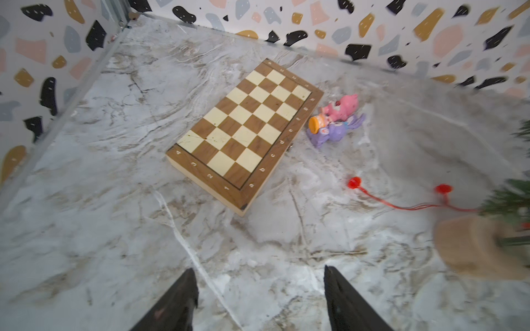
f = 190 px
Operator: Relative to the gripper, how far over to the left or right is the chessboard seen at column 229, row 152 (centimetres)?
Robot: Left 4.3 cm.
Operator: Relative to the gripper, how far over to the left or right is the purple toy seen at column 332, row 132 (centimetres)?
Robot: Right 10.6 cm.
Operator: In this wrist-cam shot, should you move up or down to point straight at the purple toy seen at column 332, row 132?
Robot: Up.
